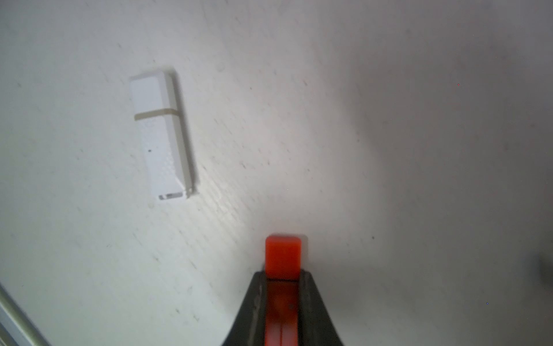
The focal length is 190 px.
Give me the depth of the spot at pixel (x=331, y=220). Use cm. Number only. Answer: 9.0
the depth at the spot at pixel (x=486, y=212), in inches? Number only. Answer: 3.4
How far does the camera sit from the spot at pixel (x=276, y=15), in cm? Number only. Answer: 7.9
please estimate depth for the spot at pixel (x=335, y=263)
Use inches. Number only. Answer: 3.6
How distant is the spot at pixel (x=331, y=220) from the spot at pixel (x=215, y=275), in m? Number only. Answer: 0.061
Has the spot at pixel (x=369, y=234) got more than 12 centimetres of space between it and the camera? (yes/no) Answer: No.
